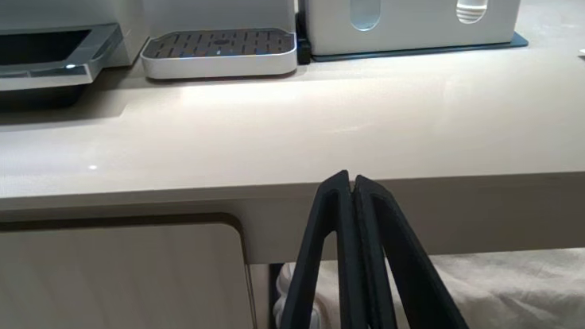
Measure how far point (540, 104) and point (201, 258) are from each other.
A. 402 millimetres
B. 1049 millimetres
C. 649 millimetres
A. 402 millimetres
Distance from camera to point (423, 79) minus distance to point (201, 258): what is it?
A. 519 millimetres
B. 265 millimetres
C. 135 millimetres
C. 135 millimetres
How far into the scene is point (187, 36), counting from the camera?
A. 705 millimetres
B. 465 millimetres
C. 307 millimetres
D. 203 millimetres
A. 705 millimetres
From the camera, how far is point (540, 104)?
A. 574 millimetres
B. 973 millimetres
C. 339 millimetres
A. 574 millimetres
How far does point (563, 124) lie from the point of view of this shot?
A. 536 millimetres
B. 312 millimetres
A. 536 millimetres
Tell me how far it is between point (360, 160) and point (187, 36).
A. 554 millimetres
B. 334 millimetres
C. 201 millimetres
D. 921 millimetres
B. 334 millimetres
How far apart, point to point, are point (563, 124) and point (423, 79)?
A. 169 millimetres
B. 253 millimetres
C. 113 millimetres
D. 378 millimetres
A. 169 millimetres
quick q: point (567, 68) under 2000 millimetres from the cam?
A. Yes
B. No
A. Yes
